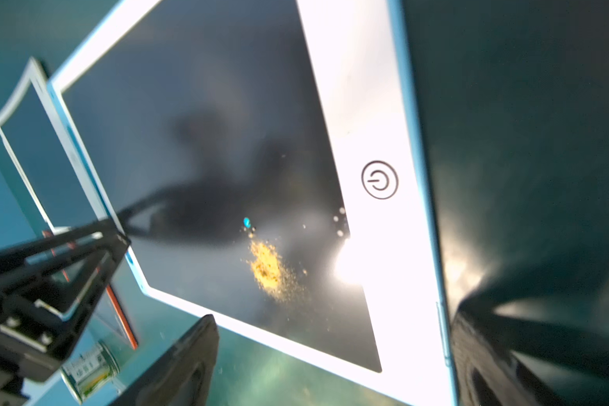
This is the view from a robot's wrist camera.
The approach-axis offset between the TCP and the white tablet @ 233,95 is 5.4 cm.
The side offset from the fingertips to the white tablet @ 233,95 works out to 4.1 cm to the left.
